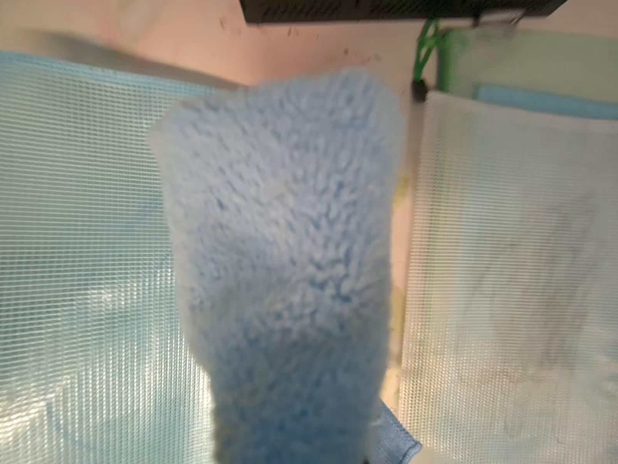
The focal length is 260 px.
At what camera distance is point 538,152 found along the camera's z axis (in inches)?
8.84

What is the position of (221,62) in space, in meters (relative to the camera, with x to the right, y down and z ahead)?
(-0.073, -0.130, 0.217)

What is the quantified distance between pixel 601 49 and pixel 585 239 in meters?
0.153

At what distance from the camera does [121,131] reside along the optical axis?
217 millimetres

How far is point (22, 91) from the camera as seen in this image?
8.36 inches

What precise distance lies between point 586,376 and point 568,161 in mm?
189

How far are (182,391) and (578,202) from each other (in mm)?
386

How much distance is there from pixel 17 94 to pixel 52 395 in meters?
0.236

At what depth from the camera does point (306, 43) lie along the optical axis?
0.720 ft

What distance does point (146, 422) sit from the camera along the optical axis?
23.0cm

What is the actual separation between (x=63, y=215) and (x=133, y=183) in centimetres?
6.3

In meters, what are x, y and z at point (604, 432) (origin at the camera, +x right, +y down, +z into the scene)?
(0.288, 0.182, 0.246)

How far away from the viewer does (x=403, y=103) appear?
0.222 metres

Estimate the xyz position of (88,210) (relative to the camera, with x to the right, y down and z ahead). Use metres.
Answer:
(-0.185, -0.017, 0.219)

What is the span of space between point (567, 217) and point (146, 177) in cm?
36.9

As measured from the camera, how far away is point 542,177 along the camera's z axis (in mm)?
226

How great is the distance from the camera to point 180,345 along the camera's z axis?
227mm

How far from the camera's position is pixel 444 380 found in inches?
9.30
